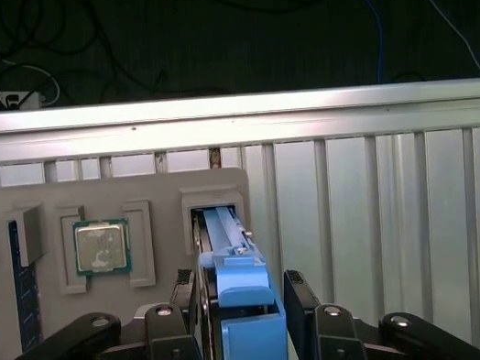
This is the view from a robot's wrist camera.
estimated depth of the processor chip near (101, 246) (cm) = 24.6
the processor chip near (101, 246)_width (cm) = 3.7
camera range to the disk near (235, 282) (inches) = 4.9
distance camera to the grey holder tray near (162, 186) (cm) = 26.0
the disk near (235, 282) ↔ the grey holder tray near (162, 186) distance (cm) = 14.5
